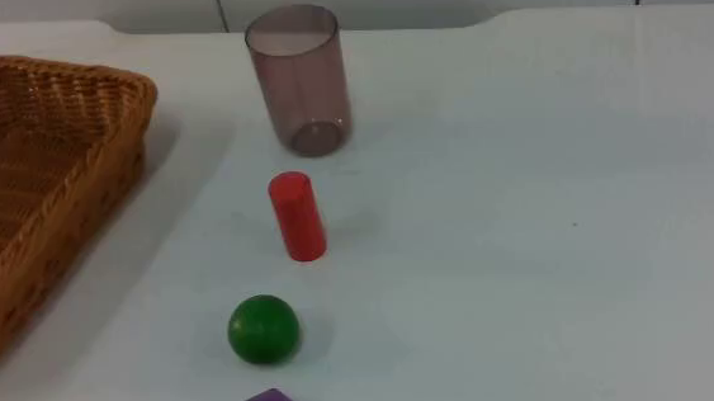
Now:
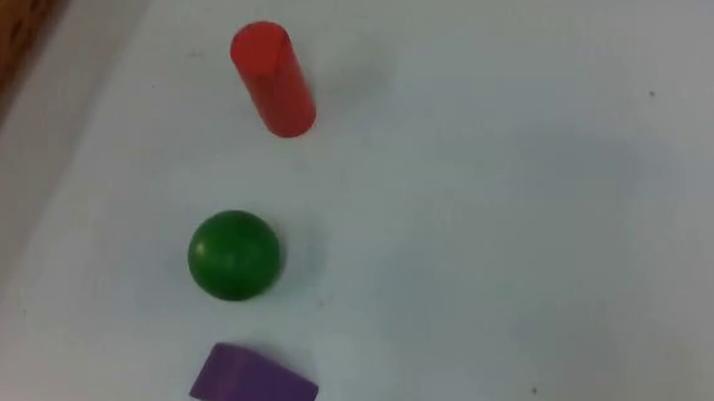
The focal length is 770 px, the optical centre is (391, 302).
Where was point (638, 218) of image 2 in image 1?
[575, 301]
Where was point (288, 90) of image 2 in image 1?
[308, 218]
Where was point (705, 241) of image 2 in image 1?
[628, 314]
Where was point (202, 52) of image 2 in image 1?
[242, 212]
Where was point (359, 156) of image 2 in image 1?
[360, 271]
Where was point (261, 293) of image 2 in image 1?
[285, 360]
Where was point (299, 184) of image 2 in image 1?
[314, 291]
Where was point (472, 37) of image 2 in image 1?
[443, 195]
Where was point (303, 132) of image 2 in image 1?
[317, 258]
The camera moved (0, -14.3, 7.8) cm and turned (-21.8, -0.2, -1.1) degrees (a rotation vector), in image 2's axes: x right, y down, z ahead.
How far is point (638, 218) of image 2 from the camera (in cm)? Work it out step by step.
Same point in image 1: (575, 301)
Lens distortion: small
With the camera's turn undone = (575, 301) rotated by (21.8, 0.2, 1.1) degrees = (595, -3)
Shift in y = -3 − 218 = -221 px
Pixels from centre = -3 − 302 = -305 px
Depth = (focal length × move down − pixels from centre × move ahead) ÷ shift = (770 × (-14.3) − (-305) × 7.8) ÷ (-221) = (-11011 − (-2379)) ÷ (-221) = -8632 ÷ (-221) = 39.1 cm
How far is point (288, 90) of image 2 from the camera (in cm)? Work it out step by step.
Same point in image 1: (308, 218)
Lens distortion: small
With the camera's turn undone = (308, 218) rotated by (21.8, 0.2, 1.1) degrees = (305, -110)
Shift in y = -110 − 90 = -200 px
Pixels from centre = -110 − 302 = -412 px
Depth = (focal length × move down − pixels from centre × move ahead) ÷ shift = (770 × (-14.3) − (-412) × 7.8) ÷ (-200) = (-11011 − (-3213.6)) ÷ (-200) = -7797.4 ÷ (-200) = 39.0 cm
